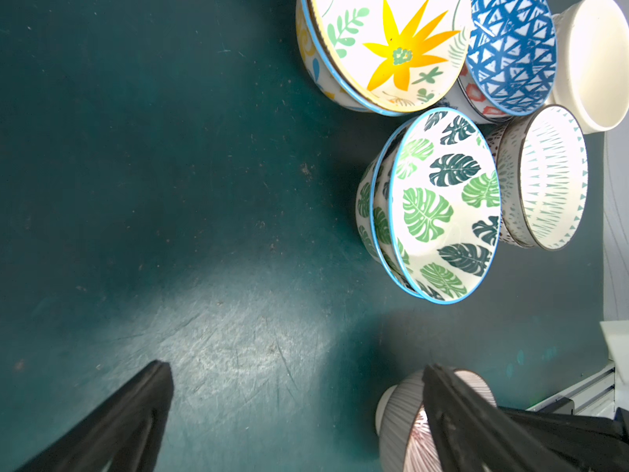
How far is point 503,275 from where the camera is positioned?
0.329 meters

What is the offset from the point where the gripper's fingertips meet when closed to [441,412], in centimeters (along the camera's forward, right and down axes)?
(-0.5, 4.7, 0.6)

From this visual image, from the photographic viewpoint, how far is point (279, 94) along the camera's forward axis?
0.184 metres

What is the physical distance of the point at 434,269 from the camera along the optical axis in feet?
0.684

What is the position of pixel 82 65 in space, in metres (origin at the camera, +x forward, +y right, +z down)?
(0.129, -0.122, -0.084)

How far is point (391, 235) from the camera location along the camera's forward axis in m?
0.150

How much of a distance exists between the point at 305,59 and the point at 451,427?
18.4cm

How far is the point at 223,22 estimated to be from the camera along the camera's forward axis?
6.47 inches

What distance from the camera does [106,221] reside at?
13.7 cm

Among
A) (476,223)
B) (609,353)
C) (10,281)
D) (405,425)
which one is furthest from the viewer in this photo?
(609,353)

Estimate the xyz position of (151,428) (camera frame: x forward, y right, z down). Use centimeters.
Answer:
(8.2, -5.2, 5.7)

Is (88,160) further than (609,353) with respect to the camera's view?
No

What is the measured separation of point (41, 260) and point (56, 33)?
0.355ft

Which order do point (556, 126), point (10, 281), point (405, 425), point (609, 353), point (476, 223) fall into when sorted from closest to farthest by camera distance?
point (10, 281)
point (405, 425)
point (476, 223)
point (556, 126)
point (609, 353)

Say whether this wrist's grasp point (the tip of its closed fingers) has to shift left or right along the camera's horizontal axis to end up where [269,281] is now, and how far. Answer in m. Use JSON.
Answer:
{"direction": "left", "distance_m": 0.026}

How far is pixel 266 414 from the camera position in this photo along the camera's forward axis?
185mm

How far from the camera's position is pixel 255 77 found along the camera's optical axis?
17.6 cm

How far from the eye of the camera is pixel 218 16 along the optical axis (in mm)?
163

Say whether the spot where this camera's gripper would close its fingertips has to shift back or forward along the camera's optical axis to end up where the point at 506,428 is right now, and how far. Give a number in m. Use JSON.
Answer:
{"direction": "back", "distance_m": 0.027}

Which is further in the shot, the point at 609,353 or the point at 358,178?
the point at 609,353

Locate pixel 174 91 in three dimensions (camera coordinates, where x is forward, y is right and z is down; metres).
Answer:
(0.151, -0.084, -0.081)

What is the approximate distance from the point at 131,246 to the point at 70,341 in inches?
2.09

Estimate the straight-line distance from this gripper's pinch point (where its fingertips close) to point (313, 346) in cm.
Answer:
11.1

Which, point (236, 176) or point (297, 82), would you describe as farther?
point (297, 82)

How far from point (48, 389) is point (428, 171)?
0.274 metres

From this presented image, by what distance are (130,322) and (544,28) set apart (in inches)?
14.68

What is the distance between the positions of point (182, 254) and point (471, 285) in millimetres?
195
